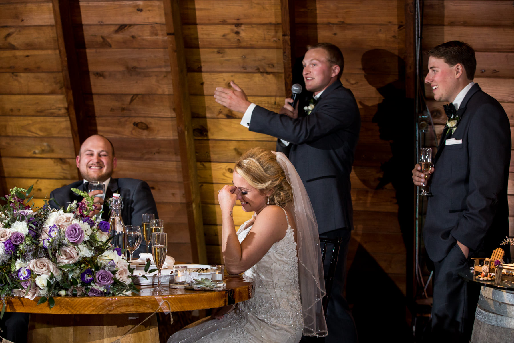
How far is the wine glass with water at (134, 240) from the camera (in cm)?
424.6
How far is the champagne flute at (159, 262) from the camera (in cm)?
407.5
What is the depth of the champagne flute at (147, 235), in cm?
439.8
